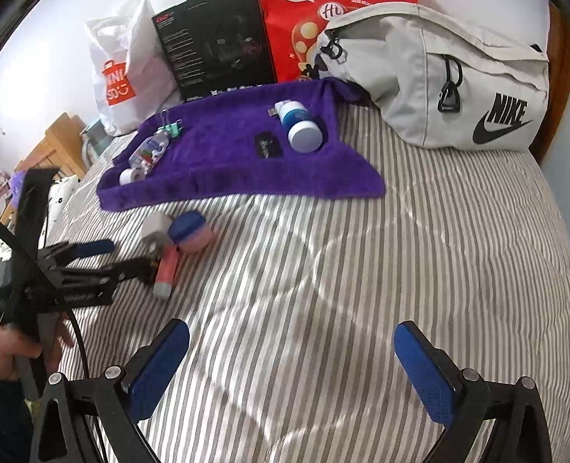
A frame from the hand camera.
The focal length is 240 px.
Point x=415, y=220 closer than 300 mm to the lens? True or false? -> true
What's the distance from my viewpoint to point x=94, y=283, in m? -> 0.14 m
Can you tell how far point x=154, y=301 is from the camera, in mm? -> 194 mm
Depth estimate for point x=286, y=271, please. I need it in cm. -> 19 cm
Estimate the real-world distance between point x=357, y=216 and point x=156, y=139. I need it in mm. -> 307 mm
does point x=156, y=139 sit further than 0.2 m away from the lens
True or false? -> true
